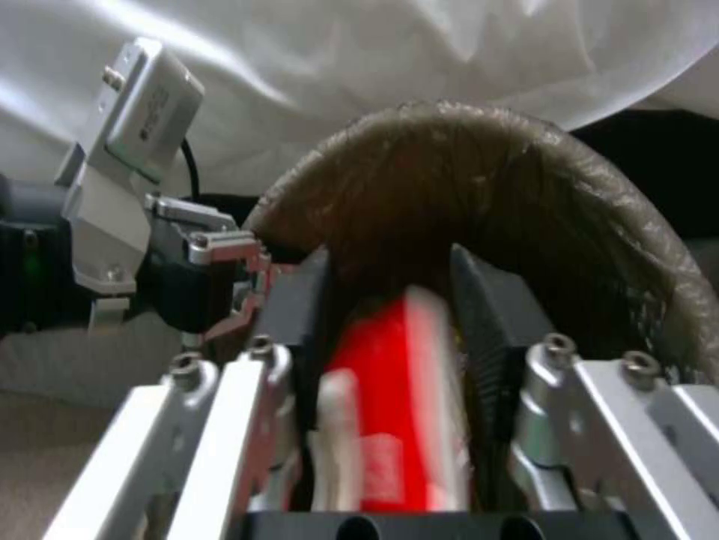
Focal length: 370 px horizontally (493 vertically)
i need the depth for the spot at <235, 157>
366 mm

150 mm: is the spot at <457, 48> farther than that from the camera? Yes or no?
yes

I need to know which of the spot at <408, 27> and the spot at <52, 157> is farther from the camera.
the spot at <52, 157>

How far does the camera sit from the spot at <457, 90>?
304 mm

How far is the spot at <457, 90> located from the spot at <675, 62>?
181 mm

